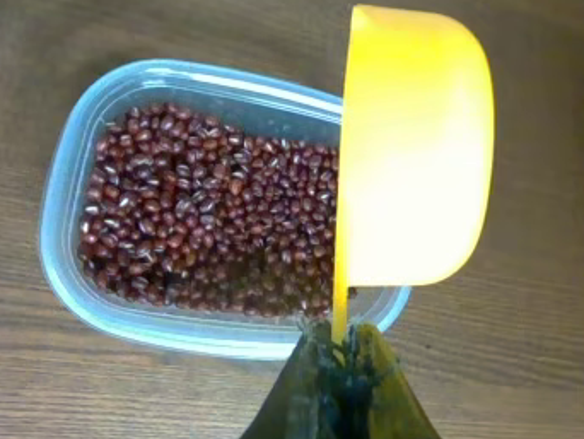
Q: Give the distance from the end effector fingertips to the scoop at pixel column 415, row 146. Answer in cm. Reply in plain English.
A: Distance from the fingertips to the scoop at pixel column 415, row 146: 3.7cm.
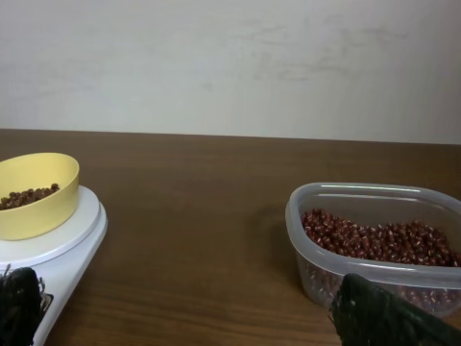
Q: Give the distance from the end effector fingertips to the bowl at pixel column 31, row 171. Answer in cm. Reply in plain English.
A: Distance from the fingertips to the bowl at pixel column 31, row 171: 34.7cm.
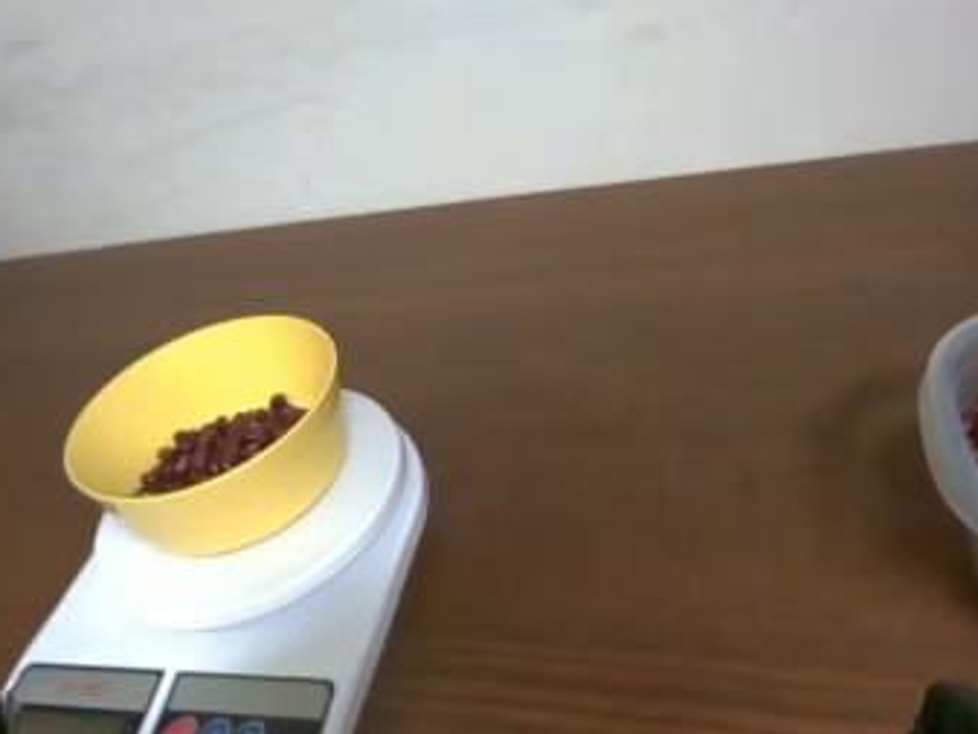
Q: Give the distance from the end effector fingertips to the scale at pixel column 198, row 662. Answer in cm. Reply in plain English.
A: Distance from the fingertips to the scale at pixel column 198, row 662: 29.5cm.
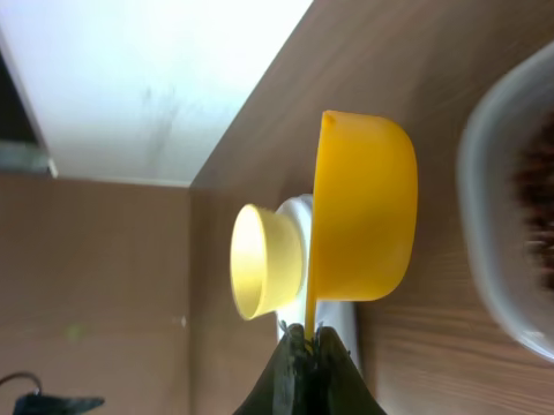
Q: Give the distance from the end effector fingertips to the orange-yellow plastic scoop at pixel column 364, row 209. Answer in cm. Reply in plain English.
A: Distance from the fingertips to the orange-yellow plastic scoop at pixel column 364, row 209: 3.7cm.
